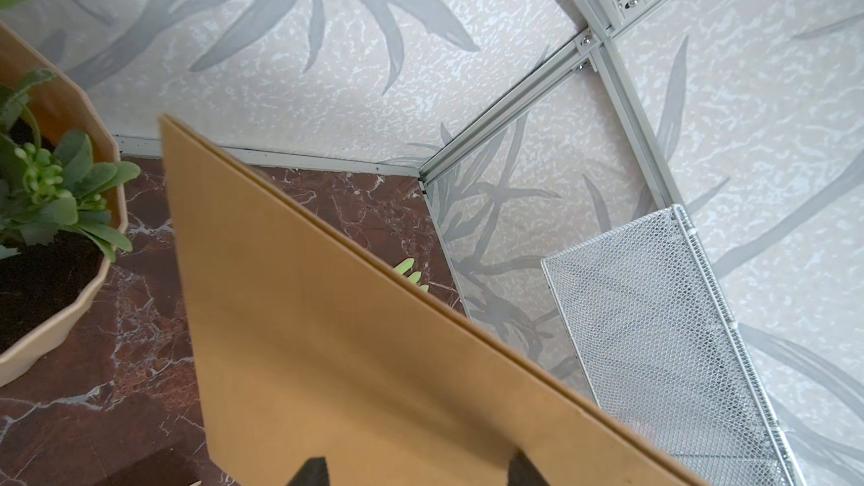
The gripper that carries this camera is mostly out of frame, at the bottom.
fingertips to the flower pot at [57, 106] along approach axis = 14.7 centimetres.
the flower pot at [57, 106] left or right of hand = Left.
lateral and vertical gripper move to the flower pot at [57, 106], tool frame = Left: 20.2 centimetres and up: 8.8 centimetres.
